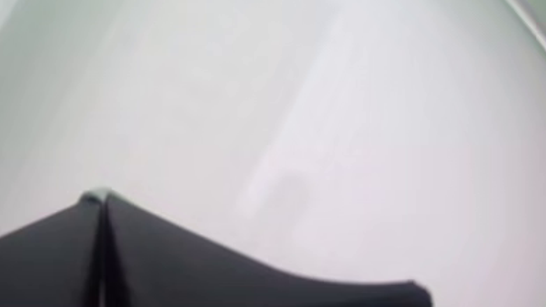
Distance (the surface at <300, 141>, the surface at <254, 236>): 15.0 centimetres
the surface at <222, 258> z distance from camera: 6.7 centimetres
depth of the surface at <254, 236>: 69.3 centimetres
range to the surface at <300, 141>: 70.8 centimetres
